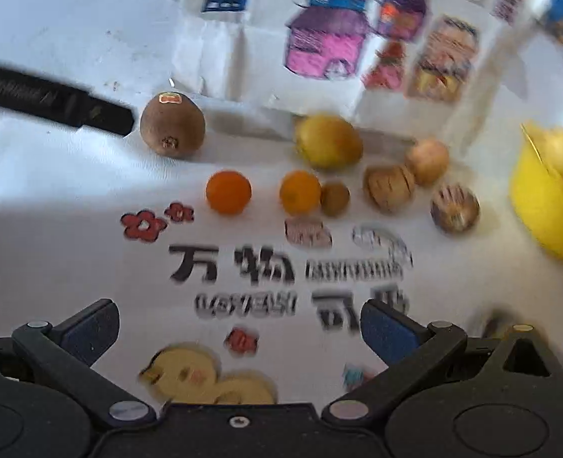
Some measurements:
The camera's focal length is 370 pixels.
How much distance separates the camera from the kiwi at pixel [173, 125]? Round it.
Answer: Roughly 11 inches.
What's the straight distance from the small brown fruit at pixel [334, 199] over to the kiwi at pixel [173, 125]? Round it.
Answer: Roughly 6 inches.
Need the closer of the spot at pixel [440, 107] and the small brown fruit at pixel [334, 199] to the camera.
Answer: The small brown fruit at pixel [334, 199].
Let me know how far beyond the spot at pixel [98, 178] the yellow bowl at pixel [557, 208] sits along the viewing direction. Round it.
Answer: Roughly 3 inches.
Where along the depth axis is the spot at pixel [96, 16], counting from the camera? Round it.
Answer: Roughly 10 inches.
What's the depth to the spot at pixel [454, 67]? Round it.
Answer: Roughly 14 inches.
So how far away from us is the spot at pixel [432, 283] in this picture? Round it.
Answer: Roughly 12 inches.
